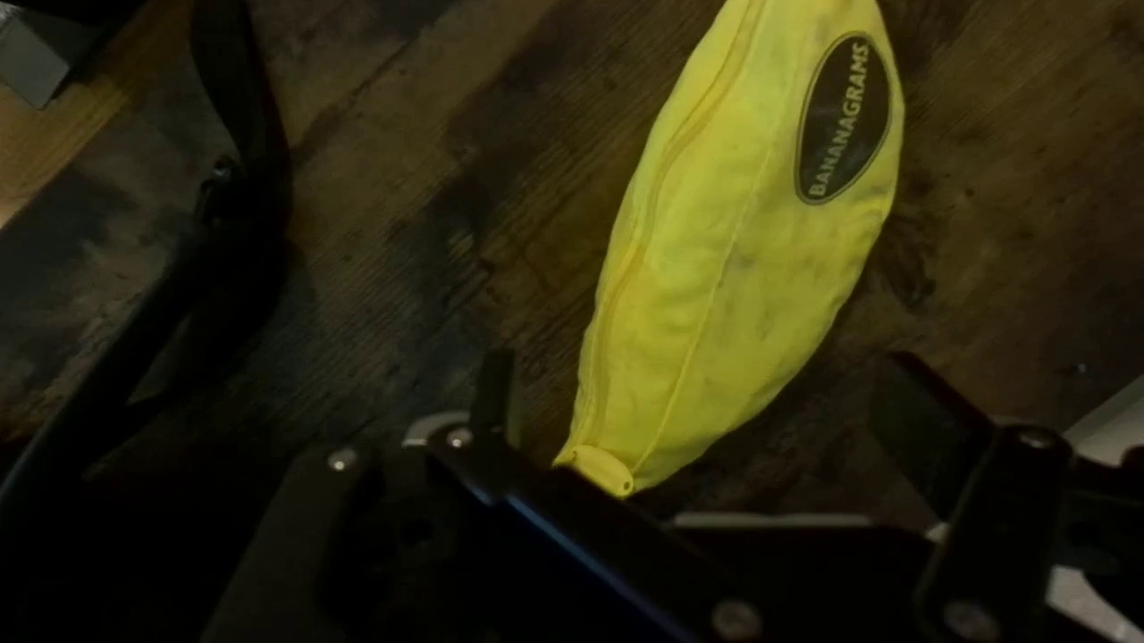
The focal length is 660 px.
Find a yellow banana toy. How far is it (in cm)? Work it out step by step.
Position in the image: (742, 267)
Endpoints: (624, 196), (850, 293)
Span in the image = sqrt((850 - 624)^2 + (293 - 196)^2) = 246 px
Real span: about 8.4 cm
Depth = focal length * real span / span in the image = 660 * 8.4 / 246 = 22.5 cm
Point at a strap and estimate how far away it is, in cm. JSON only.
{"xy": [234, 97], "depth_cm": 23.3}
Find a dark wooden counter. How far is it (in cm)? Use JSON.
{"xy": [402, 204], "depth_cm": 25.2}
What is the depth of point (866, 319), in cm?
27.3
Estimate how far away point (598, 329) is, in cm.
22.7
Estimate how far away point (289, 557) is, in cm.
8.5
